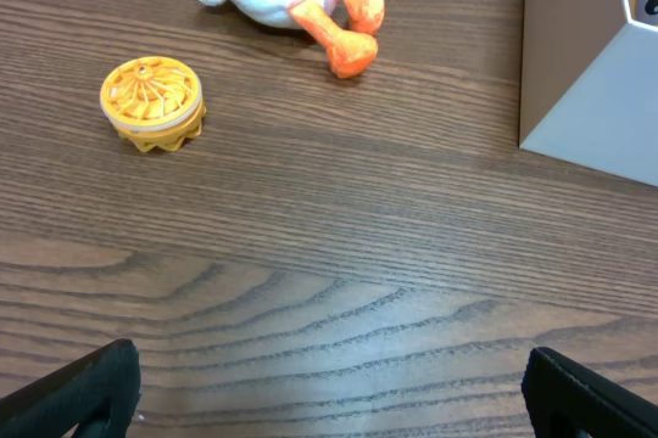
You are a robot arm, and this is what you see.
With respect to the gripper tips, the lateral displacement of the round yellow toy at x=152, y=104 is 4in to the left.
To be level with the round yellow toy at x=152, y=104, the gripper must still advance 5in.
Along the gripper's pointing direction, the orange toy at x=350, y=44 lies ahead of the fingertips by 7in.
